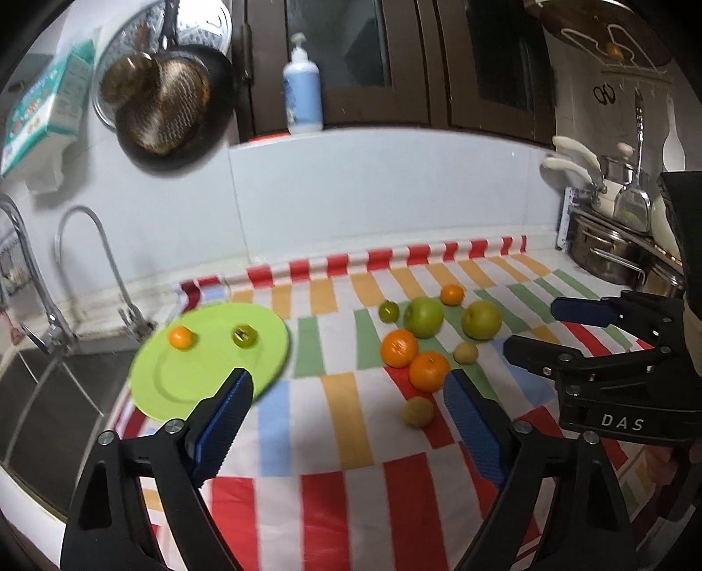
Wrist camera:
Seen from the camera, which is farther off, the spot at pixel (x=456, y=357) or the spot at pixel (x=276, y=122)? Use a full sentence. Out of the spot at pixel (x=456, y=357) and the spot at pixel (x=276, y=122), the one further from the camera is the spot at pixel (x=276, y=122).
Quick check: how far is the spot at pixel (x=248, y=185) from the spot at pixel (x=359, y=206)? Use a full sentence. A string stretched from the spot at pixel (x=248, y=185) to the spot at pixel (x=359, y=206) would measure 189 mm.
When you look at this photo, can you tell me which of the two, the spot at pixel (x=359, y=206) or the spot at pixel (x=197, y=353), is positioned farther away from the camera that took it? Use a full sentence. Of the spot at pixel (x=359, y=206) and the spot at pixel (x=197, y=353), the one sitting further away is the spot at pixel (x=359, y=206).
Please compute the straight-line distance between the spot at pixel (x=276, y=122) and the spot at pixel (x=452, y=142). Use a full sentence. The real-world distance between the spot at pixel (x=276, y=122) and the spot at pixel (x=452, y=142) is approximately 317 mm.
